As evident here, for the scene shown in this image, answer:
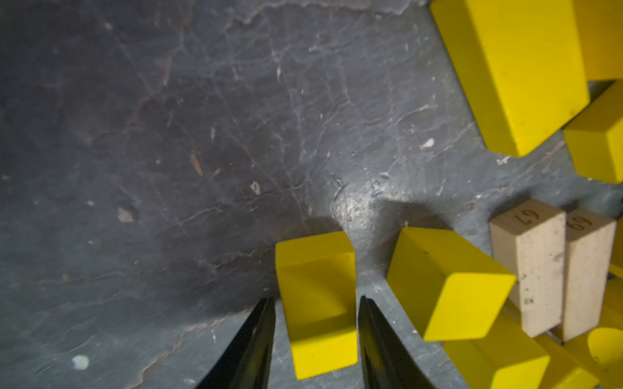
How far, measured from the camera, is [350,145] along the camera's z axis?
81 millimetres

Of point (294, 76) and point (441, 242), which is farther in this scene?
point (441, 242)

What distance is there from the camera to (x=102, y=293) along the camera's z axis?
0.083 metres

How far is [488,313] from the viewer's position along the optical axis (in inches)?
3.29

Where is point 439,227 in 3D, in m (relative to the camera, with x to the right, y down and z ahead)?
(0.059, 0.017, 0.102)

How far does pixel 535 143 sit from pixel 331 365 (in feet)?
0.381

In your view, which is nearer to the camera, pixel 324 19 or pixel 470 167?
pixel 324 19

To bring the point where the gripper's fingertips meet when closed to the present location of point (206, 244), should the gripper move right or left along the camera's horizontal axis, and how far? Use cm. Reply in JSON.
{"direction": "left", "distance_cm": 4.1}

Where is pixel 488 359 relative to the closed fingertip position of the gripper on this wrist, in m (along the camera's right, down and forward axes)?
(0.084, 0.027, 0.009)

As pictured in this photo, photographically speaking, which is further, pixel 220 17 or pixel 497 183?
pixel 497 183

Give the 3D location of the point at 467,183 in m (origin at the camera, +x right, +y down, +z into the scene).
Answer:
(0.067, -0.002, 0.096)

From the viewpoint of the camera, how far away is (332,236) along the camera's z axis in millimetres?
89

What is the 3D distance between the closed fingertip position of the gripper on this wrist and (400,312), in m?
0.053

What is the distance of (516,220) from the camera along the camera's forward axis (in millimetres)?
100

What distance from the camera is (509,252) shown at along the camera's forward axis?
10.3 centimetres

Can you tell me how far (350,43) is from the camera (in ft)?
0.228

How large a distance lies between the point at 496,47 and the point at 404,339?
13.5 cm

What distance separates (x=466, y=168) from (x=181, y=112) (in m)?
0.111

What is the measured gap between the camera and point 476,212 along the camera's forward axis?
0.103m

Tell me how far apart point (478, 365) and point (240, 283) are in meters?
0.125

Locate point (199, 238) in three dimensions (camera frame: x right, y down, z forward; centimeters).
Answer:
(-4.3, 1.8, 8.2)

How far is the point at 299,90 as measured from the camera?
7.2cm

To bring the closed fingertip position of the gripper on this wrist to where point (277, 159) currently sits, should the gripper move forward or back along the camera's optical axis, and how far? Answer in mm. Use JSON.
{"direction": "back", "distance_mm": 17}

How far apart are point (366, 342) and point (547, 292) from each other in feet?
0.340
